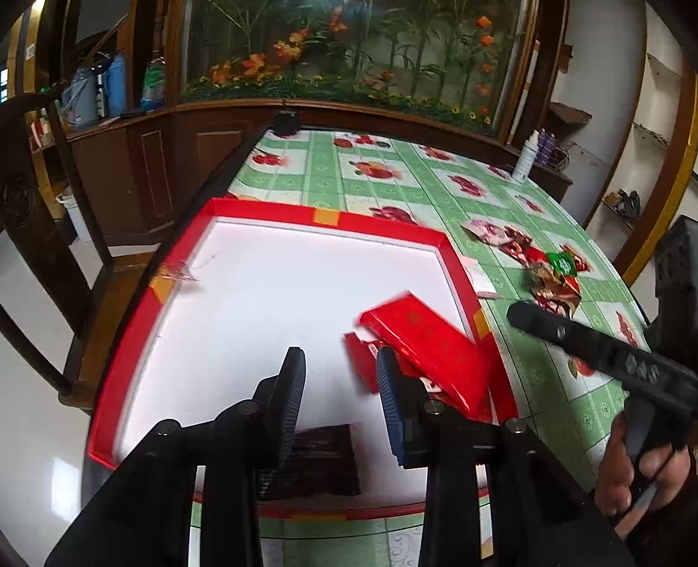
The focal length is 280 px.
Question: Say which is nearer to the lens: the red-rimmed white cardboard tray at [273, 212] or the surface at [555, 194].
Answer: red-rimmed white cardboard tray at [273, 212]

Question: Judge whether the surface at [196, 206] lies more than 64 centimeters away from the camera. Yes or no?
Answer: no

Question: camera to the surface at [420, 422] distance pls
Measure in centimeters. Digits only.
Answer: 7.2

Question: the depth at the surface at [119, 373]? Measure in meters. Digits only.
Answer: 0.119

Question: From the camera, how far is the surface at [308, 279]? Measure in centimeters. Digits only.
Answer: 23.5

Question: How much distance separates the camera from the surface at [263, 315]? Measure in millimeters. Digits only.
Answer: 200

